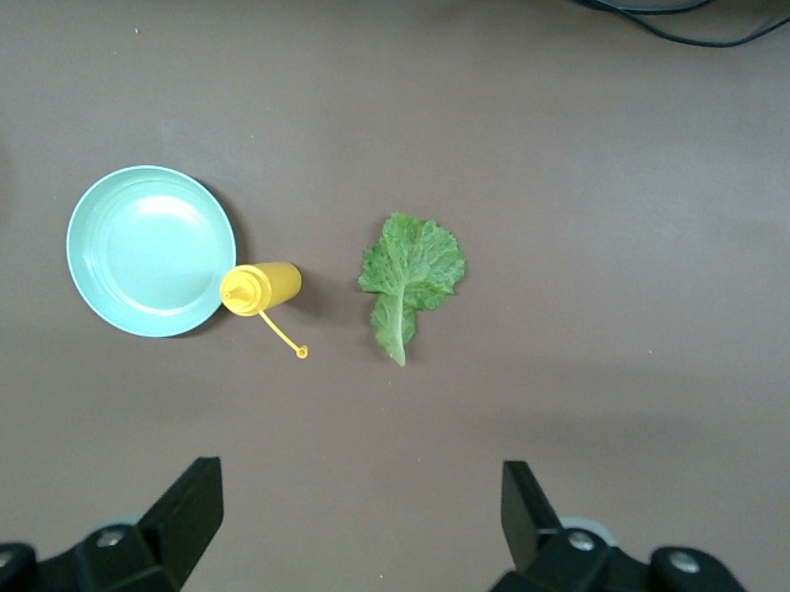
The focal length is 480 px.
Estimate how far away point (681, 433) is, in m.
0.589
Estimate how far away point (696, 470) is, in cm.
59.4
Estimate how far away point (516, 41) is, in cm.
54.1
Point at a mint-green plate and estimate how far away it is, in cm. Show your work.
Location: (149, 239)
Edge pixels: (121, 328), (178, 171)
Apparent size = sqrt((178 - 121)^2 + (328 - 171)^2) = 167 px
True size ≈ 19.8 cm
Depth = focal length * true size / apparent size = 480 * 19.8 / 167 = 56.9 cm
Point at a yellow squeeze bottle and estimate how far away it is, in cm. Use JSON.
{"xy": [253, 289], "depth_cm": 42.4}
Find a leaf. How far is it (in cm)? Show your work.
Location: (415, 265)
Edge pixels: (373, 324), (440, 227)
Apparent size = sqrt((440 - 373)^2 + (324 - 227)^2) = 118 px
True size ≈ 13.7 cm
Depth = focal length * true size / apparent size = 480 * 13.7 / 118 = 55.7 cm
